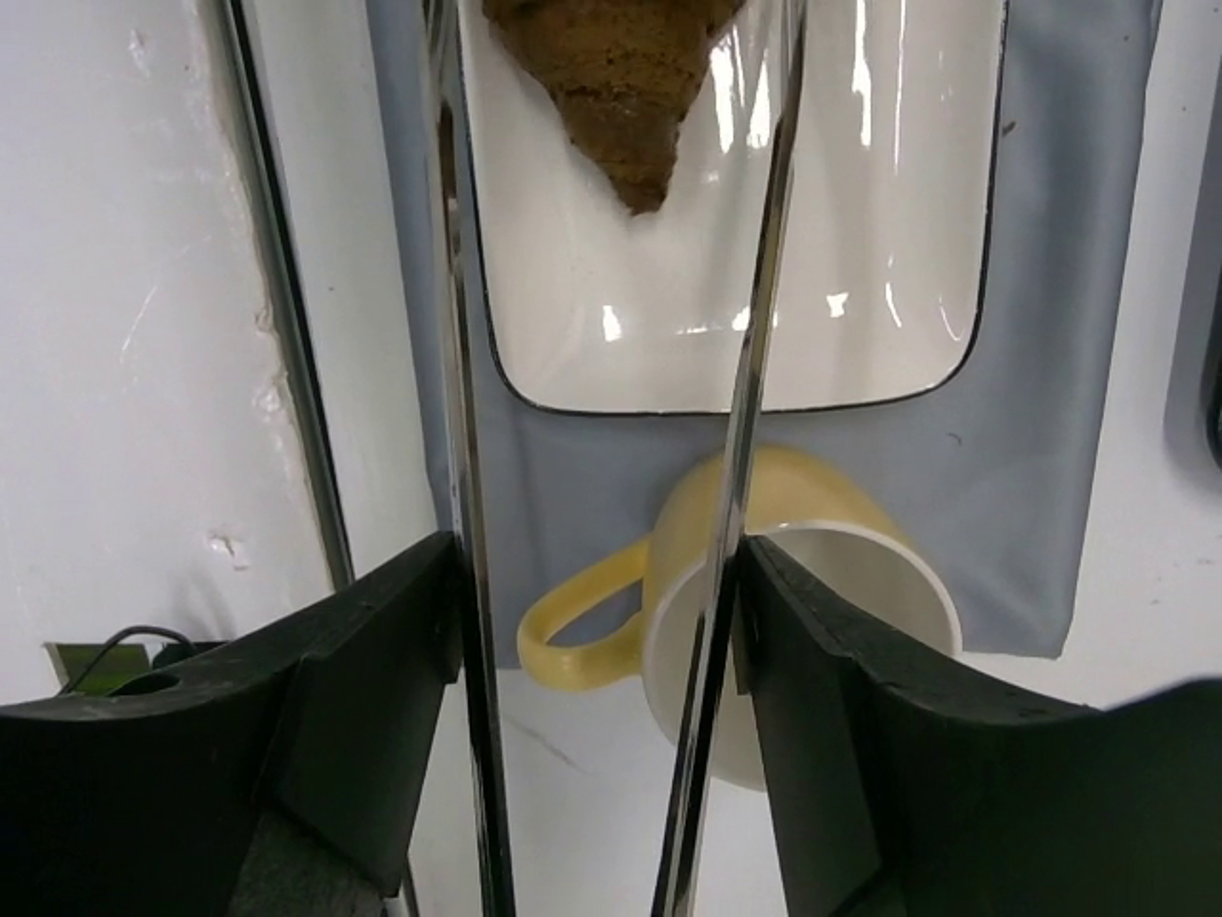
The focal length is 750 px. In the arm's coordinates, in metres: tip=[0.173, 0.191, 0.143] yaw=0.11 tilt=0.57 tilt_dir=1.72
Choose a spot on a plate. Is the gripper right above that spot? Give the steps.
Plate: at (860, 230)
Spot straight below the gripper: (620, 418)
Gap right in the image ≈ 0.075 m
Gap up in the image ≈ 0.060 m
Image right, in the arm's axes = (cos(yaw), sin(yaw)) = (cos(0.11), sin(0.11)) = (0.994, 0.110)
Image up, in the arm's axes = (-sin(yaw), cos(yaw)) = (-0.110, 0.994)
Move = gap right · image right + gap up · image up = 0.075 · (0.994, 0.110) + 0.060 · (-0.110, 0.994) = (0.068, 0.068) m
New position = tip + move = (0.173, 0.191) + (0.068, 0.068) = (0.241, 0.259) m
Distance to move = √(0.068² + 0.068²) = 0.096 m
Lined up (within 0.02 m)? 0.096 ≥ 0.02, so no
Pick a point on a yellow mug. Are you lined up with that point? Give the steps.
Yellow mug: at (860, 574)
Spot straight below the gripper: (620, 418)
Gap right in the image ≈ 0.077 m
Gap up in the image ≈ -0.044 m
Image right, in the arm's axes = (cos(yaw), sin(yaw)) = (cos(0.11), sin(0.11)) = (0.994, 0.110)
Image up, in the arm's axes = (-sin(yaw), cos(yaw)) = (-0.110, 0.994)
Move = gap right · image right + gap up · image up = 0.077 · (0.994, 0.110) + (-0.044) · (-0.110, 0.994) = (0.081, -0.035) m
New position = tip + move = (0.173, 0.191) + (0.081, -0.035) = (0.254, 0.156) m
Distance to move = √(0.081² + (-0.035)²) = 0.088 m
Lined up (within 0.02 m)? 0.088 ≥ 0.02, so no
